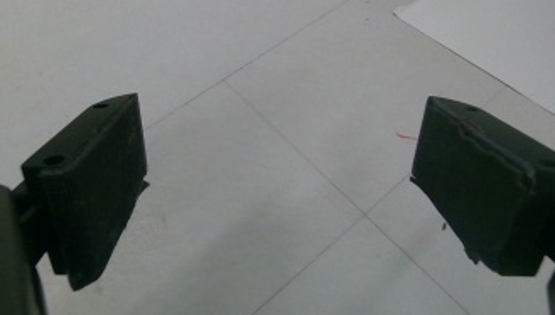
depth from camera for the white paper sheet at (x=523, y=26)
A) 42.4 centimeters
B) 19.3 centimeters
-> B) 19.3 centimeters
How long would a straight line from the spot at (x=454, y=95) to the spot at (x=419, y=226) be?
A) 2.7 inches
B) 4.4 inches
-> A) 2.7 inches
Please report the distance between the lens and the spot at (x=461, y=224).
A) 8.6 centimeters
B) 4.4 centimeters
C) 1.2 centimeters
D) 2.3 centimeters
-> A) 8.6 centimeters
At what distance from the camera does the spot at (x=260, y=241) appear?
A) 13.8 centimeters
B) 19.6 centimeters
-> A) 13.8 centimeters
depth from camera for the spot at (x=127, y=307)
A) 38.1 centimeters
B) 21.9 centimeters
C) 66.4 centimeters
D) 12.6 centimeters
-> D) 12.6 centimeters
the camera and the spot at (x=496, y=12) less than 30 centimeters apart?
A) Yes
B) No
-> A) Yes
